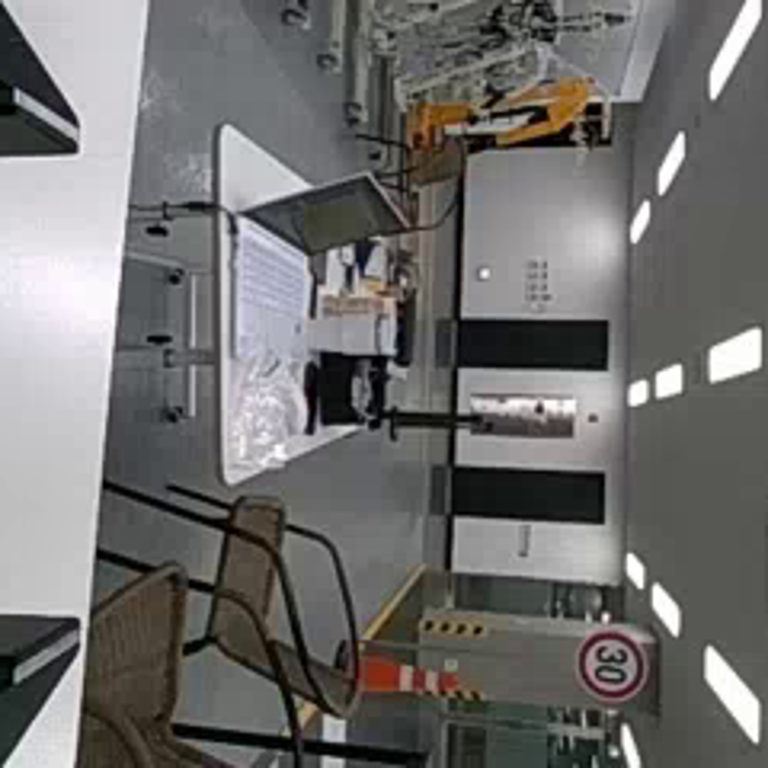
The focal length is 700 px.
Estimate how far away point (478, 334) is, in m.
10.517
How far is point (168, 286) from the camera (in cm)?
236.9
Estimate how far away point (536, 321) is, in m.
10.382
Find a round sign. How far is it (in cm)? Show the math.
Position in the image: (612, 660)
Opposite edges: (585, 640), (639, 694)
Apparent size = sqrt((639 - 585)^2 + (694 - 640)^2) = 76 px
True size: about 48.4 cm
Distance = focal length * true size / apparent size = 700 * 48.4 / 76 = 445.8 cm
